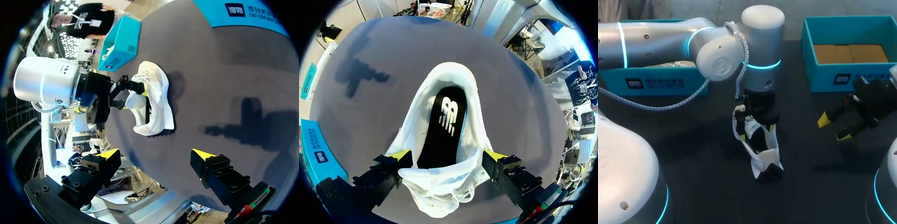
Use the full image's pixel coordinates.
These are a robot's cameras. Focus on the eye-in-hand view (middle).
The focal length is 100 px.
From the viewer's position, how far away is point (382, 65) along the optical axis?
202mm

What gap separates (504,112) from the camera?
0.219 meters

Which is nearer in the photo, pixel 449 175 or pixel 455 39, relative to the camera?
pixel 449 175

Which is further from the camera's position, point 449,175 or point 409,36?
point 409,36

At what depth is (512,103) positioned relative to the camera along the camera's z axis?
0.226 meters

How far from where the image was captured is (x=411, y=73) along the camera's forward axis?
207mm

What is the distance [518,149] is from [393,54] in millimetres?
440

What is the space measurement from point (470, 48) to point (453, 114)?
0.219m

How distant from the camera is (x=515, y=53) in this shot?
1285 millimetres

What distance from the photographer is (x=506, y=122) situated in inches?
8.52

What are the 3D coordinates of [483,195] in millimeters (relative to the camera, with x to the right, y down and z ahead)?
(93, 213, 184)

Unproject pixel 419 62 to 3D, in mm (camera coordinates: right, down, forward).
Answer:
(-69, -127, 213)

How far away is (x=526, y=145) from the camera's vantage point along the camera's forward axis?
0.709ft

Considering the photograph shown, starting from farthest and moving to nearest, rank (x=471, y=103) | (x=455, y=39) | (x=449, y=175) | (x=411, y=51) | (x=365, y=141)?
(x=455, y=39), (x=411, y=51), (x=365, y=141), (x=471, y=103), (x=449, y=175)

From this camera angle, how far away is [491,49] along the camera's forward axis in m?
0.247

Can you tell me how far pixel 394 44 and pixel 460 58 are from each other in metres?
0.210

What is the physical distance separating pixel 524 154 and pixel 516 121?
11.2cm

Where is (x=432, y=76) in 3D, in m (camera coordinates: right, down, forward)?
(-0.018, -0.043, 0.106)

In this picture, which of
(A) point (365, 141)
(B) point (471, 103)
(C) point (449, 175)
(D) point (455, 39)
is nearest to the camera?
(C) point (449, 175)

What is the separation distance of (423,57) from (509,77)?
0.248 metres

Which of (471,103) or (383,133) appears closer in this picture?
(471,103)

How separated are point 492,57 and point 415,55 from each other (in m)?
0.224

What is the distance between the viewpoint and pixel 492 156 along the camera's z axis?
82 millimetres
